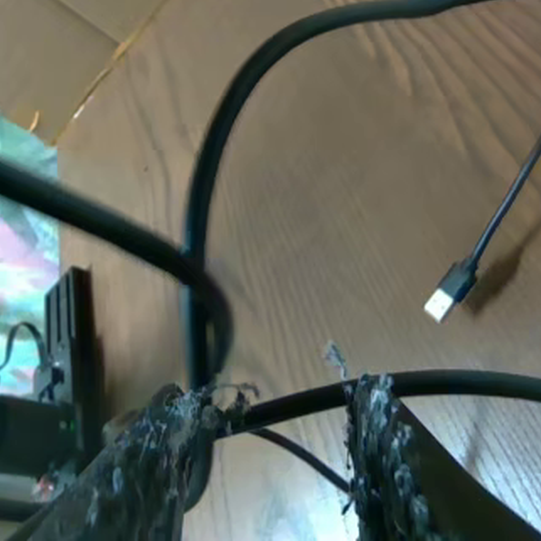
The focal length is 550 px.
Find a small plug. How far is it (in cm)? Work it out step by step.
Pixel: (455, 285)
Opposite edges: (433, 315), (472, 263)
Apparent size = √((472 − 433)² + (315 − 263)²) = 65 px
Physical size ≈ 3.5 cm
Distance = focal length × physical size / apparent size = 550 × 3.5 / 65 = 29.6 cm
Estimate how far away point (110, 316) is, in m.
0.563
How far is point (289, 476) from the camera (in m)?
0.335
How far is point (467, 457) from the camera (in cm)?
26.5
